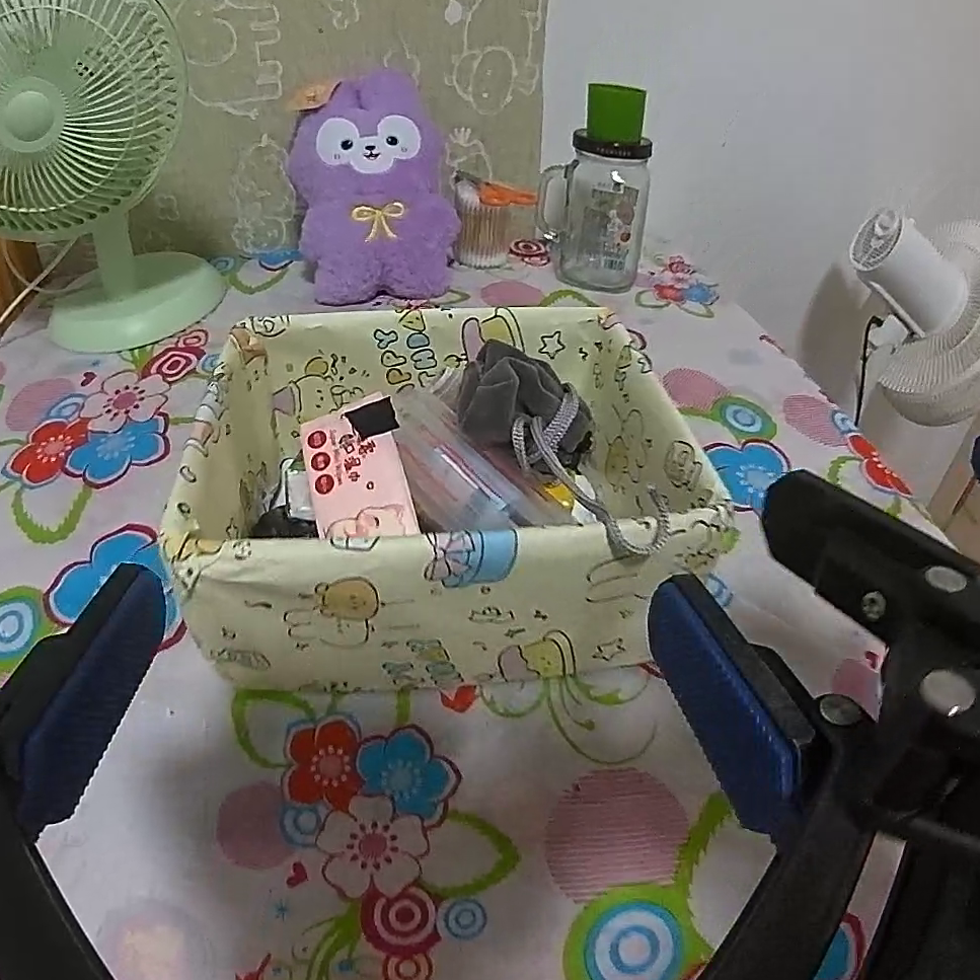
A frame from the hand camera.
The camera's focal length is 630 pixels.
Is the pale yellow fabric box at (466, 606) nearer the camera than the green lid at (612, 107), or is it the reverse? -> That would be the pale yellow fabric box.
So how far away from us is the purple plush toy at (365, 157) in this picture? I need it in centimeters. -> Maybe 50.1cm.
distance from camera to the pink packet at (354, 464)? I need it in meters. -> 0.252m, roughly.
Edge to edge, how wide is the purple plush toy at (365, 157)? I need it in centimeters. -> Around 11.7cm, I'd say.
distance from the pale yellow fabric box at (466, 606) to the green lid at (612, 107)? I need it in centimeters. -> Around 43.5cm, point to point.
